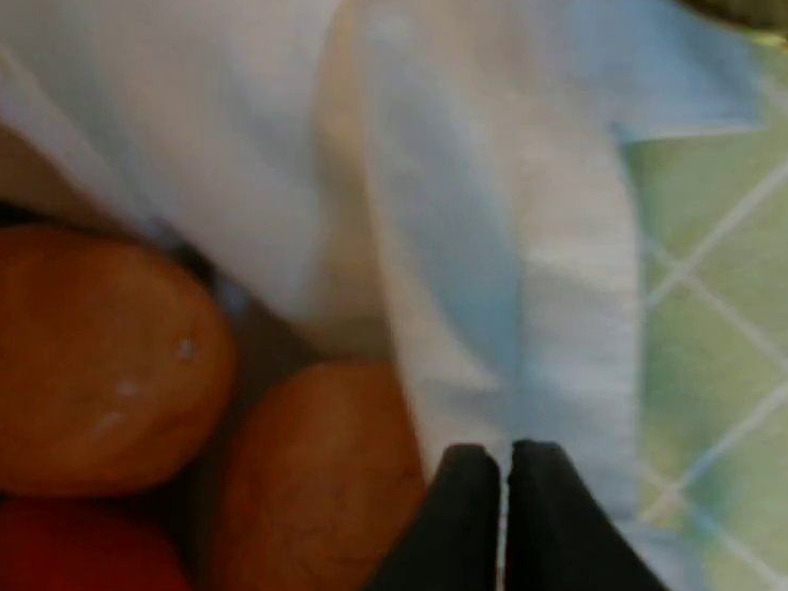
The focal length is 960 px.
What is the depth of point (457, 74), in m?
0.199
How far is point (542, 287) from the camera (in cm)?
20.4
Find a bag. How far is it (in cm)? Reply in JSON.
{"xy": [270, 55], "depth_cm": 19.3}
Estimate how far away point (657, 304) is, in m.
0.250
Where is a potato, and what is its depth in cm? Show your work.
Position in the image: (36, 362)
Opposite edges: (10, 494), (65, 231)
Size in pixels = √((65 − 10)² + (494 − 231)²) = 269 px
Real size ≈ 5.2 cm
Depth = focal length × real size / size in pixels = 960 × 5.2 / 269 = 18.6 cm
